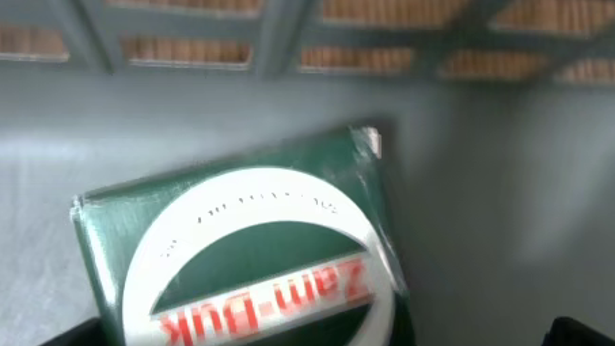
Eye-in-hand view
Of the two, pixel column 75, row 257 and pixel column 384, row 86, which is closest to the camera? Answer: pixel column 75, row 257
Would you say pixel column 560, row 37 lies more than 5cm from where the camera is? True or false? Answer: true
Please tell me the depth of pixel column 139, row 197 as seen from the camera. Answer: 8.9cm
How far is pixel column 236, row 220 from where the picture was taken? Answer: 9.1cm
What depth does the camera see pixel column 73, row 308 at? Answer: 9.9cm
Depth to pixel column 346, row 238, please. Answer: 9.6cm
